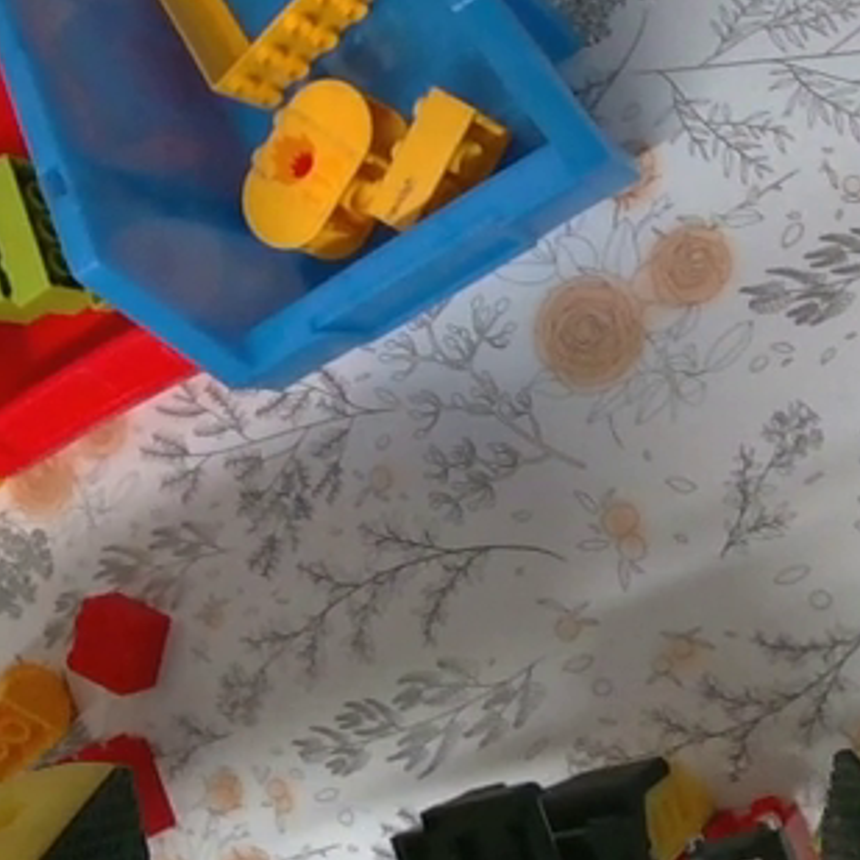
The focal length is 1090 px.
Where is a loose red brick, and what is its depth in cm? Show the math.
Position in the image: (121, 641)
Edge pixels: (106, 692), (130, 598)
Span in pixels = sqrt((130 - 106)^2 + (692 - 598)^2) = 97 px
Physical span: about 3.9 cm
Distance from the camera = focal length * physical span / span in pixels = 1090 * 3.9 / 97 = 43.8 cm
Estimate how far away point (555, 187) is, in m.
0.325
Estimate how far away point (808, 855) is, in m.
0.337
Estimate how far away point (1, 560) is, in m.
0.491
